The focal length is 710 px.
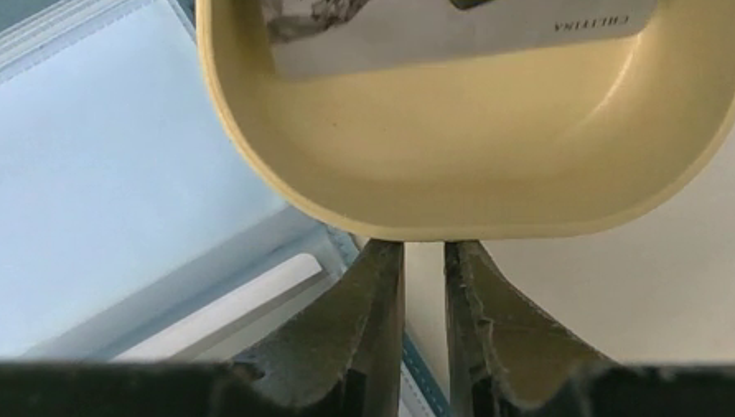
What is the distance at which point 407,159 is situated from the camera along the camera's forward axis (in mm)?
157

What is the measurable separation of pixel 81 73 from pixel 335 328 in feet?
0.30

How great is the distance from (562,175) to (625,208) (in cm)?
2.3

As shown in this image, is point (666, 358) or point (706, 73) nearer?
point (706, 73)

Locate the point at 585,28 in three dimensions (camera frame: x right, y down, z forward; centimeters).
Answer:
(4.9, -4.0, 15.4)

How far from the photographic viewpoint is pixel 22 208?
15.6 centimetres

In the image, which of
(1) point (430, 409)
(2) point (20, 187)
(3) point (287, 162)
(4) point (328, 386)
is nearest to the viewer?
(4) point (328, 386)

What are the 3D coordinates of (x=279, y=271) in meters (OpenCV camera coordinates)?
(-0.020, 0.014, 0.166)

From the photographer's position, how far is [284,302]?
170mm

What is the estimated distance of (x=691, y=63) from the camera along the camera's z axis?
14.3 centimetres

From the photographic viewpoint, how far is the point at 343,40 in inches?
5.86

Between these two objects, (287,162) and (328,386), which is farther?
(287,162)

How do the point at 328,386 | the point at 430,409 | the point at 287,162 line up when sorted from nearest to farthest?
the point at 328,386, the point at 287,162, the point at 430,409

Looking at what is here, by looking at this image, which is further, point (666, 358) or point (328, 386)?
point (666, 358)

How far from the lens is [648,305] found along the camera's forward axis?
18.4 centimetres

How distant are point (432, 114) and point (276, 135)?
0.04 metres

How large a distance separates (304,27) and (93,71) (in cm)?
4.5

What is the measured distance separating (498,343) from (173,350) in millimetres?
104

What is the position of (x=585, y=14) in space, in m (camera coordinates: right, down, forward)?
(0.048, -0.043, 0.150)

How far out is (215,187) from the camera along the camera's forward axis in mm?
158

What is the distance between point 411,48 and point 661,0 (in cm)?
5.7

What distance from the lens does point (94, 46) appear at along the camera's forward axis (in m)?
0.15

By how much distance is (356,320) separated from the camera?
3.68 inches
